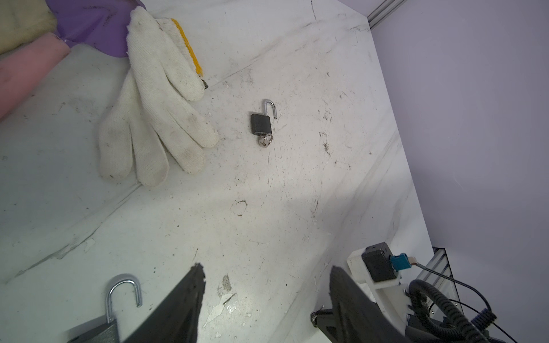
1. If the gripper sweeps from the far left of the camera view to the far right, does it pass the purple glove near 95,26 before or after passing its current position?
Before
2. To retreat from the purple glove near 95,26, should a gripper at the image's centre head left or right in the picture?
Right
